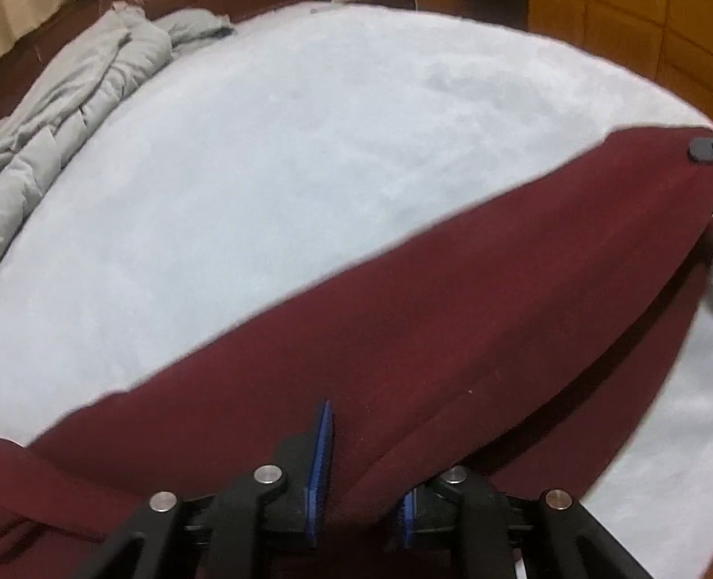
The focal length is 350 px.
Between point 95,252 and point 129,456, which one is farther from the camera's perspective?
point 95,252

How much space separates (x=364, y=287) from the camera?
18.0 cm

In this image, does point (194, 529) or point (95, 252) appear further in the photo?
point (95, 252)

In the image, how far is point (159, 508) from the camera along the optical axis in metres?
0.06

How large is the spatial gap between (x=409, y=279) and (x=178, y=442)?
143 mm

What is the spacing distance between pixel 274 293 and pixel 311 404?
0.290 ft

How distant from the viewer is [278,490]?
2.89 inches

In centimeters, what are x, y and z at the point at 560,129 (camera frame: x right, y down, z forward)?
(18.0, -14.7, 25.0)

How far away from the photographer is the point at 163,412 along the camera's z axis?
156mm

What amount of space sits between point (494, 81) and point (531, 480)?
0.38m

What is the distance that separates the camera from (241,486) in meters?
0.07

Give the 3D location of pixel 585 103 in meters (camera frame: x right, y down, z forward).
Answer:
(0.238, -0.202, 0.272)

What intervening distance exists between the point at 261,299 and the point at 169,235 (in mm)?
137

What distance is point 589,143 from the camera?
0.766 ft

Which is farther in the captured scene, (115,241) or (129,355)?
(115,241)

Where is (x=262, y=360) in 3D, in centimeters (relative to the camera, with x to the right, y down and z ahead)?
(-4.5, 3.4, 16.3)

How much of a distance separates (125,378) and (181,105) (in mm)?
540

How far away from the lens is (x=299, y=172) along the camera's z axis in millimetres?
285

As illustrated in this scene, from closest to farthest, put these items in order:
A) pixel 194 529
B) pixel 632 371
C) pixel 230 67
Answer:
pixel 194 529 < pixel 632 371 < pixel 230 67

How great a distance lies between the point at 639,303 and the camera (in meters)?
0.13

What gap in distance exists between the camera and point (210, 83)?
0.56 meters

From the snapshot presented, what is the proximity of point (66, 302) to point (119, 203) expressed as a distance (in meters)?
0.14

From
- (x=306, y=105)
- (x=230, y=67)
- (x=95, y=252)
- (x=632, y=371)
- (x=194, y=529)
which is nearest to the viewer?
(x=194, y=529)
